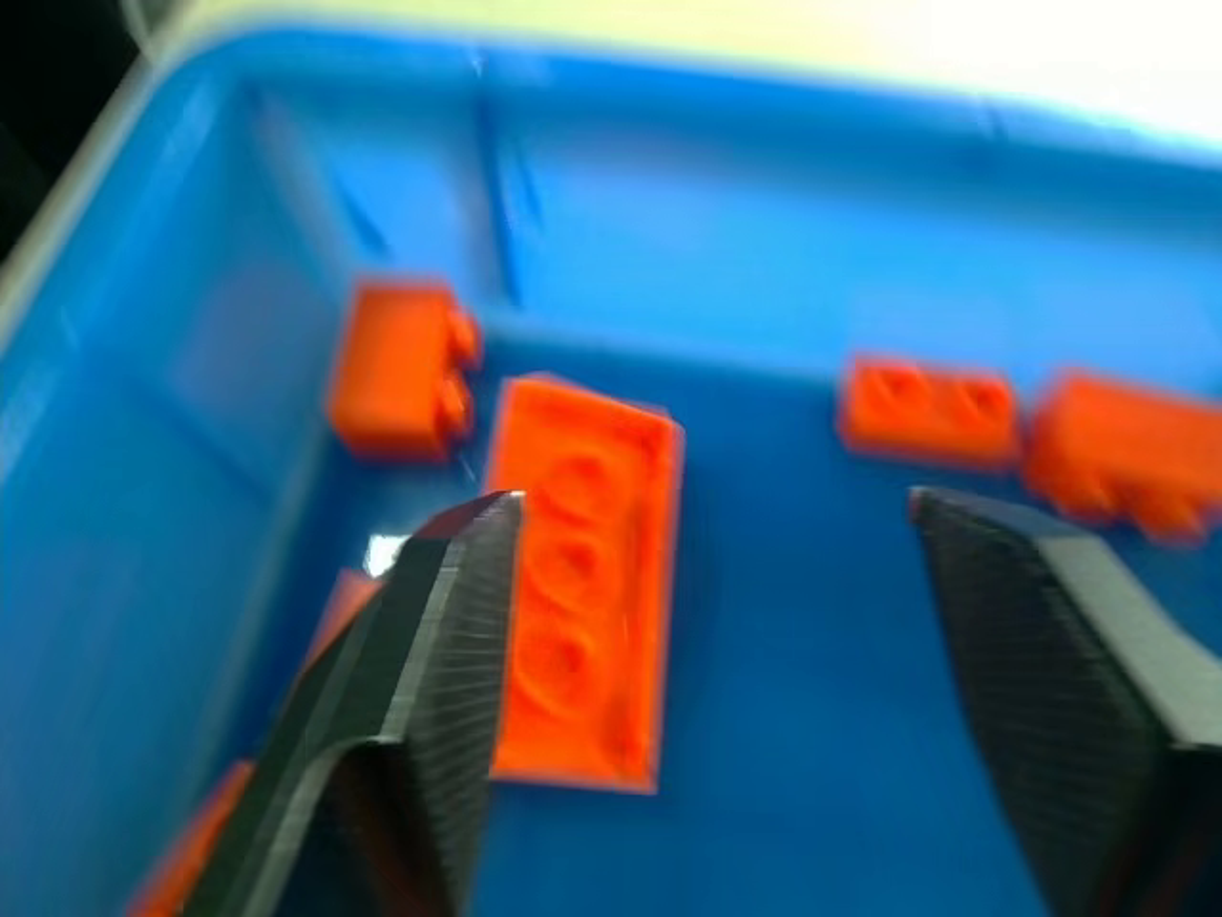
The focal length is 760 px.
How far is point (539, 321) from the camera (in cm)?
17.0
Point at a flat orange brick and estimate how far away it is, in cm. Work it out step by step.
Pixel: (573, 591)
Edges: (560, 783), (591, 392)
Size in pixels = sqrt((591 - 560)^2 + (783 - 392)^2) = 392 px
Actual size: about 7.1 cm
Distance from the camera = focal length * actual size / size in pixels = 760 * 7.1 / 392 = 13.8 cm
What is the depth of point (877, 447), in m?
0.158
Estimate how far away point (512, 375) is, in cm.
16.7
